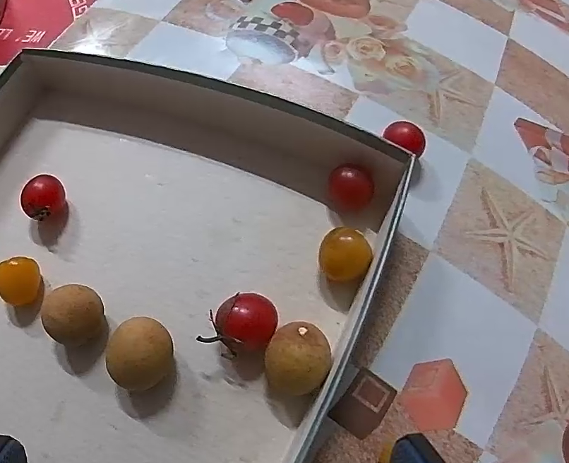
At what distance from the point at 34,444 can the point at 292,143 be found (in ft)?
0.573

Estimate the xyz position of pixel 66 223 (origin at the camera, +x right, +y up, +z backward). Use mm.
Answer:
(-101, 7, -186)

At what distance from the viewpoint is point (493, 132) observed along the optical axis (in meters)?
0.222

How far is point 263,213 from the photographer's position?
0.632 ft

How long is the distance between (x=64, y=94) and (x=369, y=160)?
0.551 ft

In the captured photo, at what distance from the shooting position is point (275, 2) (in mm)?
255

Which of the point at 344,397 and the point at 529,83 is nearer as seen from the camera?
the point at 344,397

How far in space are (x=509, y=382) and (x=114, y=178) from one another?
8.16 inches

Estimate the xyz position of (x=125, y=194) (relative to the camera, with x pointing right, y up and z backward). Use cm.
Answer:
(-7.3, 1.9, -19.3)

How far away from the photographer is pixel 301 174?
0.201m

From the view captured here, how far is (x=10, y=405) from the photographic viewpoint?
0.490 ft

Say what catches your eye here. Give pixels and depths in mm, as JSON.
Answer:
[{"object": "shallow grey-rimmed tray", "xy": [366, 286], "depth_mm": 156}, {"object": "checked tablecloth", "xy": [486, 131], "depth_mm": 222}]

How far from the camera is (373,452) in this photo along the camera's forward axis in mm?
158

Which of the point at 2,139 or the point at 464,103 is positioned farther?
the point at 464,103

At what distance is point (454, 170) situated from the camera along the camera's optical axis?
210mm

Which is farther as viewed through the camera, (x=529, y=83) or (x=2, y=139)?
(x=529, y=83)

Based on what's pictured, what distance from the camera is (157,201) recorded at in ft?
0.631

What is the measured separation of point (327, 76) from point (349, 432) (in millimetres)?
179
